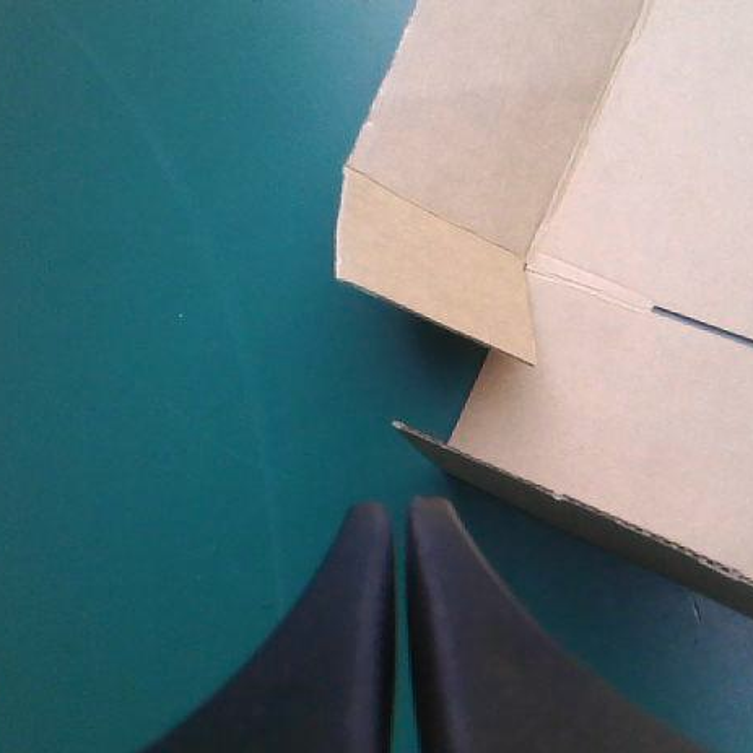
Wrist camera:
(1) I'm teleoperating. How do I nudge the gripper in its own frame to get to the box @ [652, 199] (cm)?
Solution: Right by 12.1 centimetres / up by 0.6 centimetres / forward by 26.6 centimetres.
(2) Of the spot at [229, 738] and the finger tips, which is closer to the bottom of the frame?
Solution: The spot at [229, 738].
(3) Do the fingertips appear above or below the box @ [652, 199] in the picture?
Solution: Below.
